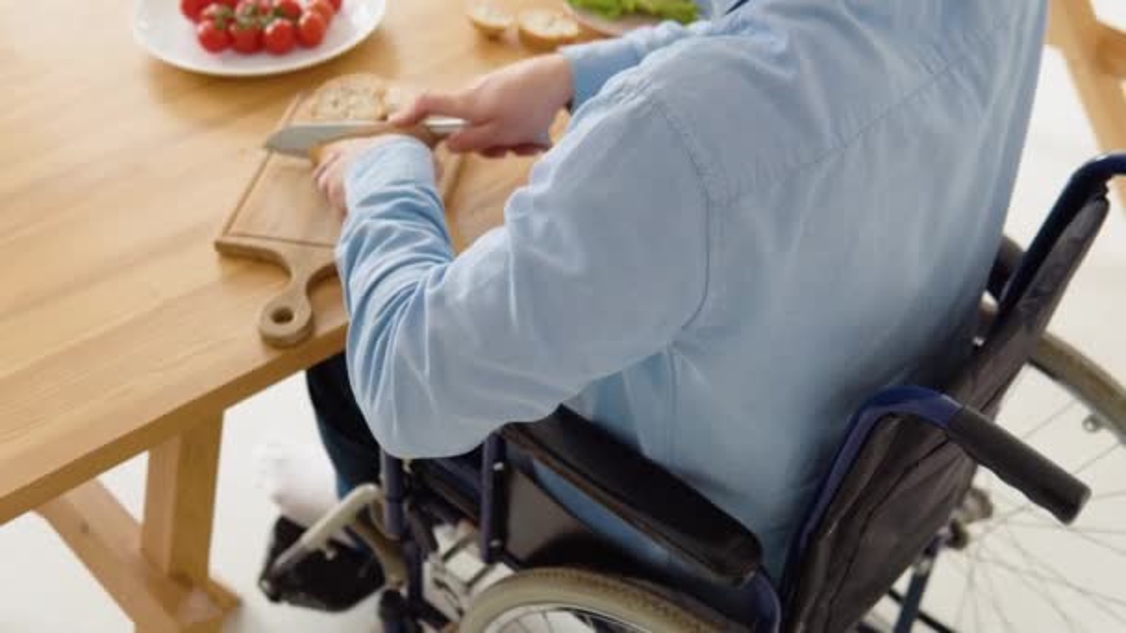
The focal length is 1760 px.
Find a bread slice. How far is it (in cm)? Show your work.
Pixel: (350, 99)
Edges: (313, 104), (386, 93)
Size in the image = sqrt((386 - 313)^2 + (104 - 93)^2) = 74 px
True size: about 9.1 cm
Depth = focal length * true size / size in the image = 1760 * 9.1 / 74 = 216.4 cm
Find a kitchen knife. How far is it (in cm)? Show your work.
Pixel: (345, 130)
Edges: (267, 141), (463, 121)
Size in the image = sqrt((463 - 267)^2 + (141 - 121)^2) = 197 px
True size: about 23.0 cm
Depth = focal length * true size / size in the image = 1760 * 23.0 / 197 = 205.5 cm
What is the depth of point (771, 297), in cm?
163.5
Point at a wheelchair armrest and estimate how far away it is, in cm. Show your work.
Pixel: (641, 495)
Edges: (510, 424), (756, 569)
Size in the image = sqrt((756 - 510)^2 + (569 - 424)^2) = 286 px
True size: about 29.2 cm
Depth = focal length * true size / size in the image = 1760 * 29.2 / 286 = 179.7 cm
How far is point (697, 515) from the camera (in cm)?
178.5
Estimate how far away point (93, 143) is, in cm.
215.6
